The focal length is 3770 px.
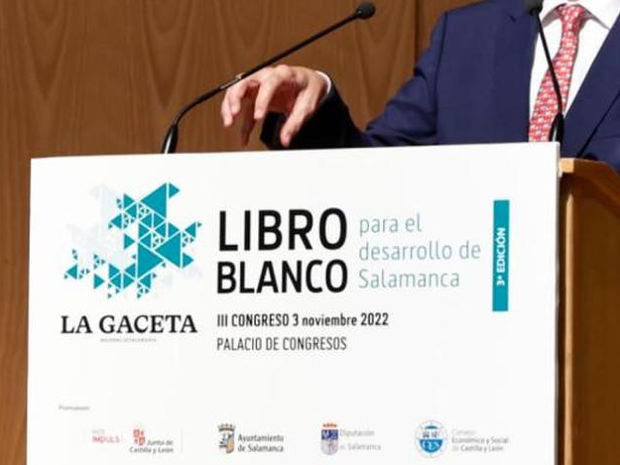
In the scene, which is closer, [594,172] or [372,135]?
[594,172]

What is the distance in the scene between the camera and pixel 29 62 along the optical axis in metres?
8.97

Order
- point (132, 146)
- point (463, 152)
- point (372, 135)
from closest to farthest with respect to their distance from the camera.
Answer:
point (463, 152)
point (372, 135)
point (132, 146)

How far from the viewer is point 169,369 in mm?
4024

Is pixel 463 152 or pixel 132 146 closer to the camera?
pixel 463 152

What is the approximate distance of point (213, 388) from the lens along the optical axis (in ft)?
13.1

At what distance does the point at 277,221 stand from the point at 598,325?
361mm

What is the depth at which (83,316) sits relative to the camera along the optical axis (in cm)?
411

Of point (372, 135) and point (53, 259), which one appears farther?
point (372, 135)

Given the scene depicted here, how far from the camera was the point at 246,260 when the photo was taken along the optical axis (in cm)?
401

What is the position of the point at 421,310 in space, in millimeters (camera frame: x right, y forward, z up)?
(114, 3861, -80)

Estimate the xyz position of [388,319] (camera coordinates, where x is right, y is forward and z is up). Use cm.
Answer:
(8, 389, -9)

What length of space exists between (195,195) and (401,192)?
0.25m

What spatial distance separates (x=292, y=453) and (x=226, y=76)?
16.1 ft

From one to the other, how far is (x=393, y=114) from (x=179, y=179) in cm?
191

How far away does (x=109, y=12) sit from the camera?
891 centimetres

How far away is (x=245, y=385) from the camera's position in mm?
3969

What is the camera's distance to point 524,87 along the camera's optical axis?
18.2ft

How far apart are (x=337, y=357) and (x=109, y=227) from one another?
0.33 metres

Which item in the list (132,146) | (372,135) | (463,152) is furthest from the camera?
(132,146)

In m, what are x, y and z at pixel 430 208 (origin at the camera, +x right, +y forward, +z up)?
(0.12, 3.87, 0.02)

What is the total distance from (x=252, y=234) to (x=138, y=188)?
0.51ft

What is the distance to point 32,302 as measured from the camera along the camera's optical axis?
13.6 feet
